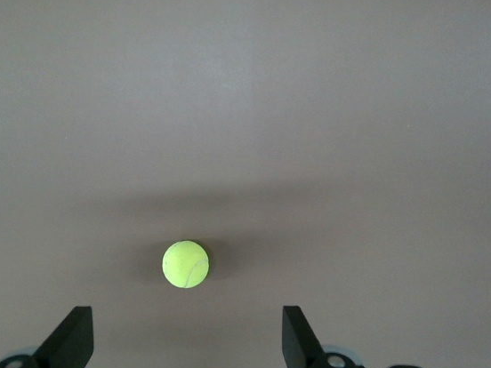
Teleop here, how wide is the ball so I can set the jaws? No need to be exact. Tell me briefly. Close to 7 centimeters.
